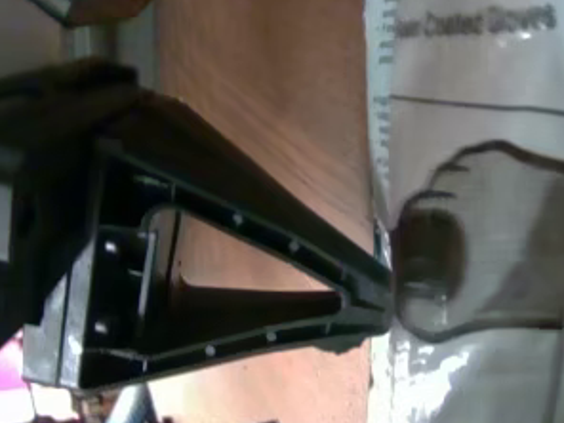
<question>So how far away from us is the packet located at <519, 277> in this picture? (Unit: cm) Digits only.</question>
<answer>7.1</answer>
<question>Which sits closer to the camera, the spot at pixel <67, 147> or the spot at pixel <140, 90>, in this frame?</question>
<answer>spot at pixel <67, 147></answer>
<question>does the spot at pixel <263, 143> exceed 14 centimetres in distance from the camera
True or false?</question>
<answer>True.</answer>
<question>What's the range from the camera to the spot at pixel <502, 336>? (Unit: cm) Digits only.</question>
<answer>7.2</answer>
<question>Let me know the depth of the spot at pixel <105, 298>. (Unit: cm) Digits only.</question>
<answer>14.9</answer>
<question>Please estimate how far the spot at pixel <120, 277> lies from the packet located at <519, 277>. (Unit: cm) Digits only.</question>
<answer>10.2</answer>
